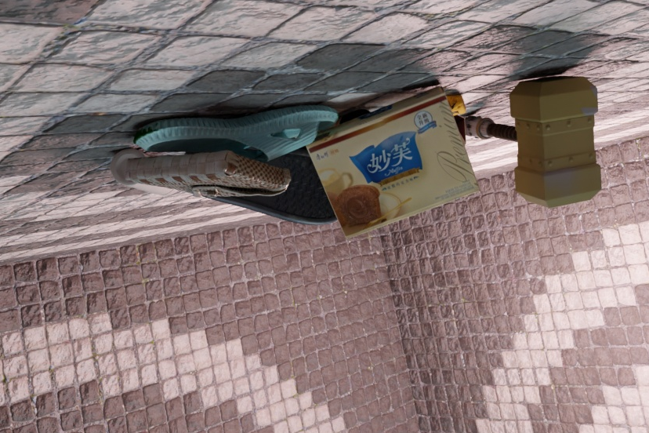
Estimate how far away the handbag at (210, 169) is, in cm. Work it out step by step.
Edge pixels: (111, 171), (290, 175)
Physical size parallel to the image plane ≈ 22.9 cm
Size in the image = sqrt((290 - 111)^2 + (175 - 171)^2) = 179 px
Focal length ≈ 720 px
Distance from the camera = focal length * physical size / size in the image = 720 * 22.9 / 179 = 92.1 cm
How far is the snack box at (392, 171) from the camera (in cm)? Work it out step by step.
Edge pixels: (322, 187), (462, 135)
Physical size parallel to the image plane ≈ 21.1 cm
Size in the image = sqrt((462 - 322)^2 + (187 - 135)^2) = 149 px
Distance from the camera = focal length * physical size / size in the image = 720 * 21.1 / 149 = 102.0 cm
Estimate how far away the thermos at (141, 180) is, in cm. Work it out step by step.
Edge pixels: (110, 171), (179, 191)
Physical size parallel to the image plane ≈ 10.9 cm
Size in the image = sqrt((179 - 110)^2 + (191 - 171)^2) = 72 px
Distance from the camera = focal length * physical size / size in the image = 720 * 10.9 / 72 = 109.0 cm
